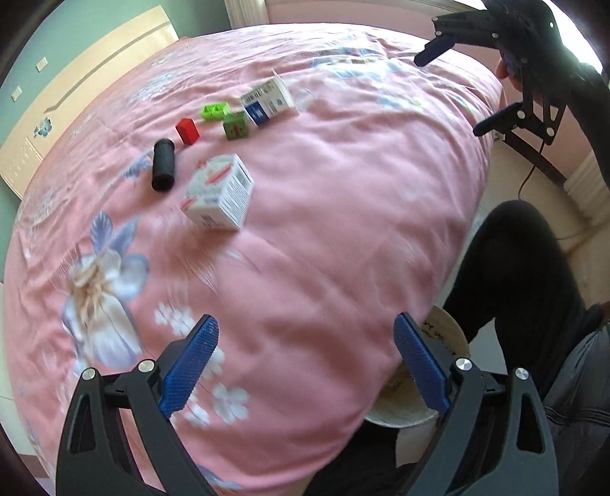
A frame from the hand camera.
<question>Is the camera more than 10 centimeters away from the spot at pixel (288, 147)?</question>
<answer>Yes.</answer>
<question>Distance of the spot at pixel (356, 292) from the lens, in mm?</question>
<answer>170 millimeters.</answer>
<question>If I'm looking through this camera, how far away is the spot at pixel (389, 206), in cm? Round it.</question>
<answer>19 centimeters.</answer>
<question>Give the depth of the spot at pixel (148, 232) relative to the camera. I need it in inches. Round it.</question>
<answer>9 inches.</answer>
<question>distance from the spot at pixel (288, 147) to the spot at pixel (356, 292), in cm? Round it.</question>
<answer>18 centimeters.</answer>
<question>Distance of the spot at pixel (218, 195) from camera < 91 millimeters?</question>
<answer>No.</answer>
